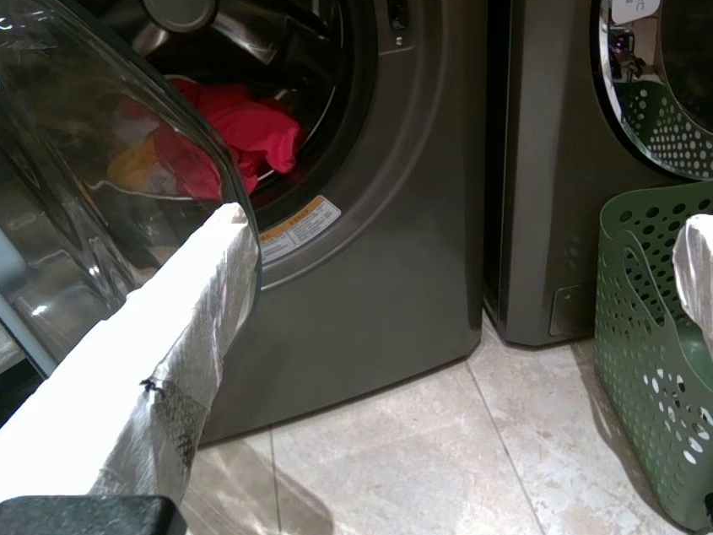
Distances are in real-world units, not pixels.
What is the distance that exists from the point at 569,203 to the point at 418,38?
0.296m

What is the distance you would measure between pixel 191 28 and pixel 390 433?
75.0cm

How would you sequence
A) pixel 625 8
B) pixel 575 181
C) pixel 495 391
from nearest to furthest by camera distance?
pixel 625 8 < pixel 575 181 < pixel 495 391

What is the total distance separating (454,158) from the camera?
2.143 ft

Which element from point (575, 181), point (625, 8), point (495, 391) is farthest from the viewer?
point (495, 391)

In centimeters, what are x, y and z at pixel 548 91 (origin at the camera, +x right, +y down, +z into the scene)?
(21.8, -20.1, 60.9)

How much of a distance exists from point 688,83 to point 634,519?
0.551m

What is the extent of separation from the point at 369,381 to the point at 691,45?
2.038 ft

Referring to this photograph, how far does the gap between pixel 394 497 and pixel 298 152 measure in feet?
1.577

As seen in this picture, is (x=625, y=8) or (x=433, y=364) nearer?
(x=625, y=8)

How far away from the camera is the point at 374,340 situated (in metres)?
0.805

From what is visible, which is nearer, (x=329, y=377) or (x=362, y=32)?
(x=362, y=32)

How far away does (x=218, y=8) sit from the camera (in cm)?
98.3

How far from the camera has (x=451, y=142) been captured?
2.093 feet

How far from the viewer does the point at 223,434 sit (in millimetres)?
837

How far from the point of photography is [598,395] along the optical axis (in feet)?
2.701

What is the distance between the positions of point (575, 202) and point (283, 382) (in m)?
0.476

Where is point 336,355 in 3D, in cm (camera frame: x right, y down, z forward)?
(-2.8, 12.7, 80.2)

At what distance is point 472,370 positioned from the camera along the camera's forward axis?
2.958 feet

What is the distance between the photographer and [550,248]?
757mm

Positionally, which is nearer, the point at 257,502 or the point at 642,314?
the point at 642,314

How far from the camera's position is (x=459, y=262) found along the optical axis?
0.760 metres

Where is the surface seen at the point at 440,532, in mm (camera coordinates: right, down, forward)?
(110, 347, 713)
